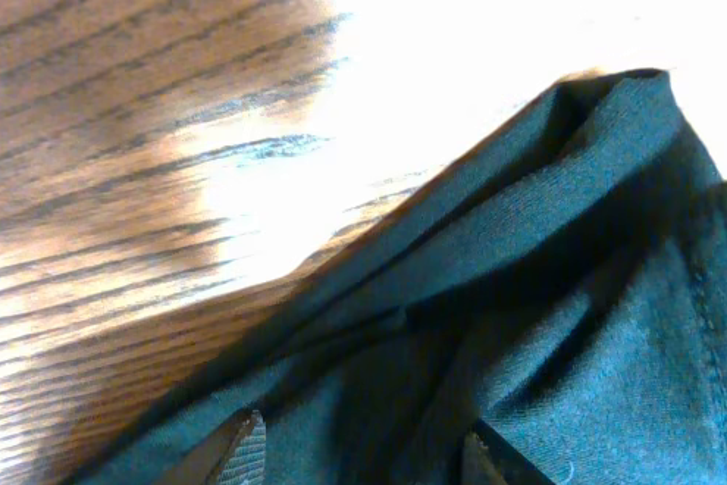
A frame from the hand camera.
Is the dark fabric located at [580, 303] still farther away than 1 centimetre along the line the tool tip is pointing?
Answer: yes
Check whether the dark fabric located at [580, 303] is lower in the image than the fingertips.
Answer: no
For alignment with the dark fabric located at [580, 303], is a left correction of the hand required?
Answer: no
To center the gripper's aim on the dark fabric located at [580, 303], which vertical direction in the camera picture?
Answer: up
